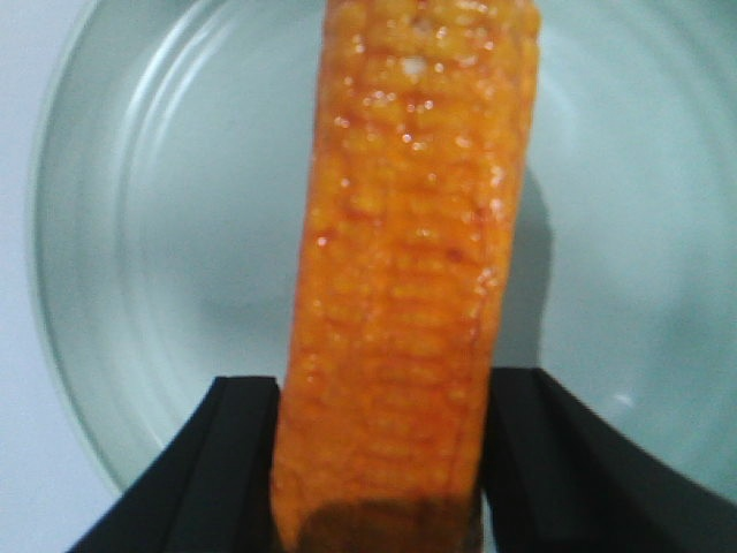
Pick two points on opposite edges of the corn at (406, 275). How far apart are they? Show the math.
Physical size ≈ 3.2 cm
Edge pixels: (301, 263), (503, 286)
Size in pixels = √((503 − 301)² + (286 − 263)²) = 203 px
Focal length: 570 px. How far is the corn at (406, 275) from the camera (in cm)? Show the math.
Distance = focal length × physical size / size in pixels = 570 × 3.2 / 203 = 9.0 cm
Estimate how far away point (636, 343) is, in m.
0.137
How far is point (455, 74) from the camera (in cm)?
8.3
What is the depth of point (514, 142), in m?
0.086
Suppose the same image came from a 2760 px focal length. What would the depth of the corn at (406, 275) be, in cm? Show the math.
Distance = focal length × physical size / size in pixels = 2760 × 3.2 / 203 = 43.5 cm
